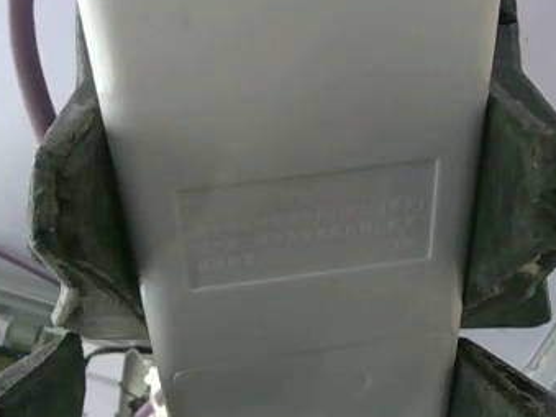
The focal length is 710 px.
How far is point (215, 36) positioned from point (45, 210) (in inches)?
1.21

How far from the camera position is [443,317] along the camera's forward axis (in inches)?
4.69

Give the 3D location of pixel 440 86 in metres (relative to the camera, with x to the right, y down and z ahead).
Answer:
(0.022, -0.017, 0.099)

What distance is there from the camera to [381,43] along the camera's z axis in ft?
0.31

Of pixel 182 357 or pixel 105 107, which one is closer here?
pixel 105 107

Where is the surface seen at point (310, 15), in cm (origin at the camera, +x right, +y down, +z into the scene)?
(0.4, -2.4, 9.2)

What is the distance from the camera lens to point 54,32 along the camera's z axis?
0.62 m

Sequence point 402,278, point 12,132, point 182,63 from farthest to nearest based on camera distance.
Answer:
point 12,132 > point 402,278 > point 182,63

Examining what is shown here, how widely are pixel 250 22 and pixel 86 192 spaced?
30mm

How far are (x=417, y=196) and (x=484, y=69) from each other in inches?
0.80

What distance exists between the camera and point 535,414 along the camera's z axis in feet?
0.32

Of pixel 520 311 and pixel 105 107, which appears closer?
pixel 105 107

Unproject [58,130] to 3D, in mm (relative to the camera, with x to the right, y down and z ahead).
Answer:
(-29, -10, 95)

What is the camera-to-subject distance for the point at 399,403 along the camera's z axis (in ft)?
0.42

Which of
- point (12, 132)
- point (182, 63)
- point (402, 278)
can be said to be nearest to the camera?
point (182, 63)

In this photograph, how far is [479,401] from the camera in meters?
0.12

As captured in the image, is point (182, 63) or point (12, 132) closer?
point (182, 63)

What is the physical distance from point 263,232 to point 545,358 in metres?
0.71

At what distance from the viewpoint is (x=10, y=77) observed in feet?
2.15

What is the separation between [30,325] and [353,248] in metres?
0.72

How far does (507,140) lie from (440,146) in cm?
1.0

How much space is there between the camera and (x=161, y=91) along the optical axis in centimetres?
9.5

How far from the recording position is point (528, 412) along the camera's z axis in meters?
0.10
